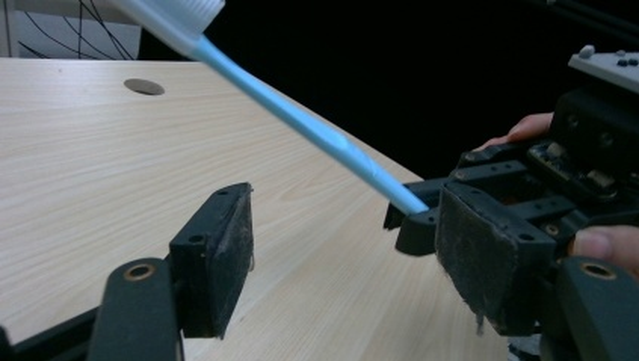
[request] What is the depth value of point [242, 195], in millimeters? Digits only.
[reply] 91
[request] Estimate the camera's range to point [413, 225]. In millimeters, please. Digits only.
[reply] 146
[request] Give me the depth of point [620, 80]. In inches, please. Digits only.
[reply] 5.9
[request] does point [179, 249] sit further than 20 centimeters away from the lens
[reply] No
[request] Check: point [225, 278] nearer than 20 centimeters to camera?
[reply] Yes
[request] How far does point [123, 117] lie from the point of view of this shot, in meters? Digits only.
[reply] 0.365
